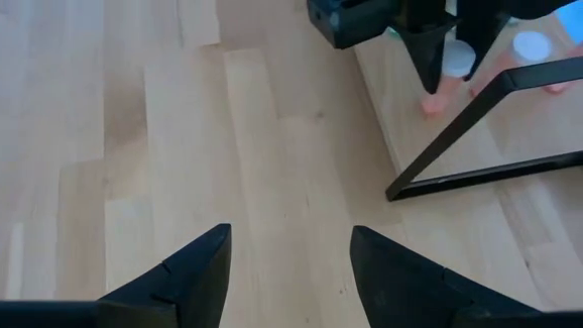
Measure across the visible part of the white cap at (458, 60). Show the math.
True span ≈ 2.6 cm
Edge pixels: (457, 77), (461, 40)
Span in the image = √((461 - 457)² + (77 - 40)²) = 37 px
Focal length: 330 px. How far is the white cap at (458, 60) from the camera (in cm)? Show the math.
Distance from the camera = focal length · true span / span in the image = 330 · 2.6 / 37 = 23.2 cm
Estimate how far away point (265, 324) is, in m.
0.282
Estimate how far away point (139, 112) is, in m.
0.358
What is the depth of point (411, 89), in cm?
29.9
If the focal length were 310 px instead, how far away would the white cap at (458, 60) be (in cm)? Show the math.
Distance from the camera = focal length · true span / span in the image = 310 · 2.6 / 37 = 21.8 cm
